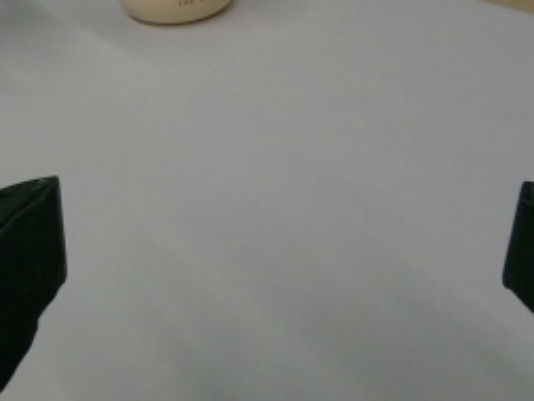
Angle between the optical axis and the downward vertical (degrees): 42
